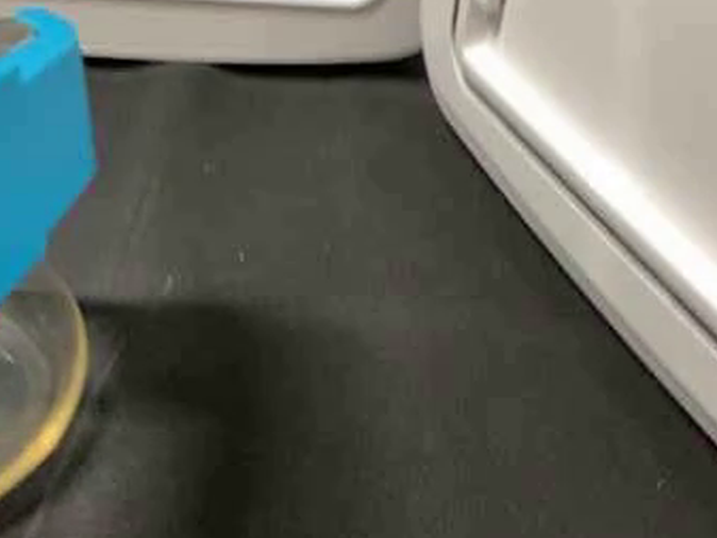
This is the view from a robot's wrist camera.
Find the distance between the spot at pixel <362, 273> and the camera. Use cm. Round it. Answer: 23 cm
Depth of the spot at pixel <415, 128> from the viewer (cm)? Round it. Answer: 29 cm
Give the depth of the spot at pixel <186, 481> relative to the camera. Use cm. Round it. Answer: 19 cm
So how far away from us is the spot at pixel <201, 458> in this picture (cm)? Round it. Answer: 19 cm
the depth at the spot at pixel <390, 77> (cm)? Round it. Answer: 31 cm
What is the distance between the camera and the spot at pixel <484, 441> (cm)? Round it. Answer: 20 cm
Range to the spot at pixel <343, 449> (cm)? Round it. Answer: 19 cm
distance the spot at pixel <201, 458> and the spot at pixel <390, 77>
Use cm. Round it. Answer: 17 cm
